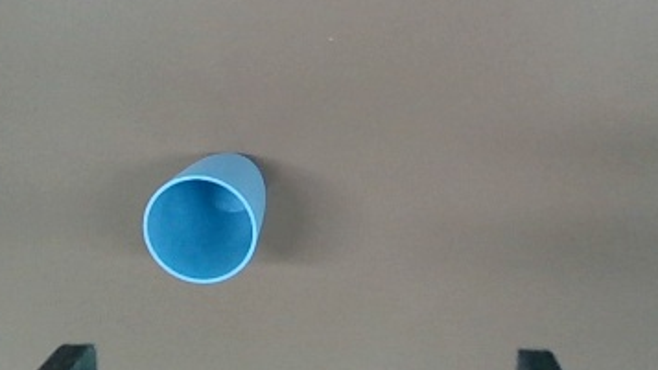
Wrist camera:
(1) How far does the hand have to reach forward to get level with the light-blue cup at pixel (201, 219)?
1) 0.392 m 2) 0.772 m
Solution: 1
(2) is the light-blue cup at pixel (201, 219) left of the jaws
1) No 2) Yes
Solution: 2
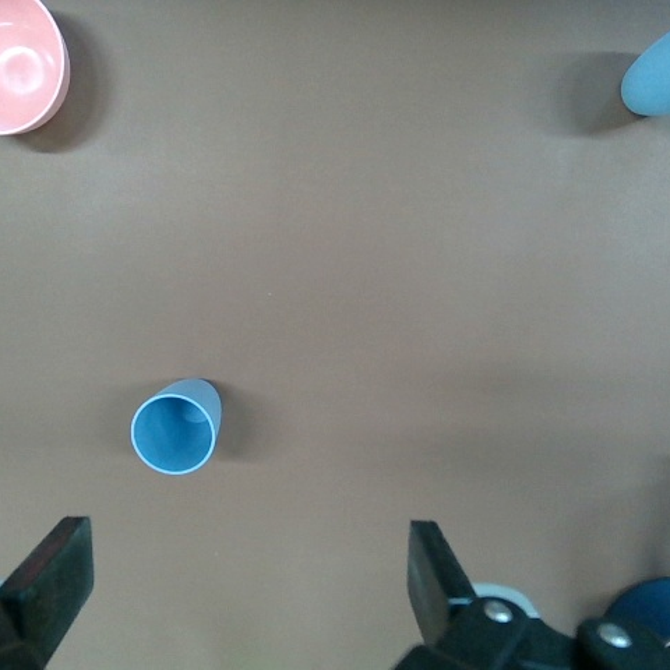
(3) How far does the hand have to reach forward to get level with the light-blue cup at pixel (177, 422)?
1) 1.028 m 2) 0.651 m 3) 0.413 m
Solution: 3
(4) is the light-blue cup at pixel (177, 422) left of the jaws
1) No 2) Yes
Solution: 2
